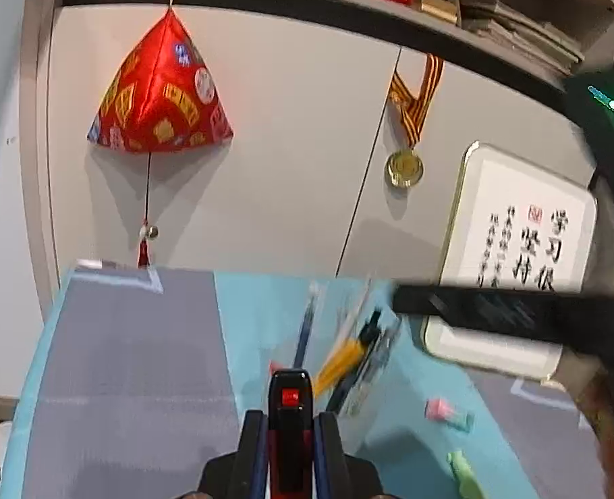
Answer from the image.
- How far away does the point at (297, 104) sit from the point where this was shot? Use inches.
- I'd say 24 inches.
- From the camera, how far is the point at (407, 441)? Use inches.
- I'd say 12 inches.
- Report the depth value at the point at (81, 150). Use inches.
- Its depth is about 22 inches.
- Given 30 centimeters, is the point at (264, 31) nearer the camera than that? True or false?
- false
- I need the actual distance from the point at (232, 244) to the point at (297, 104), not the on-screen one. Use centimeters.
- Somewhere around 26 centimeters.
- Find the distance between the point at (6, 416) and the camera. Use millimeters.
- The depth is 702 millimeters.
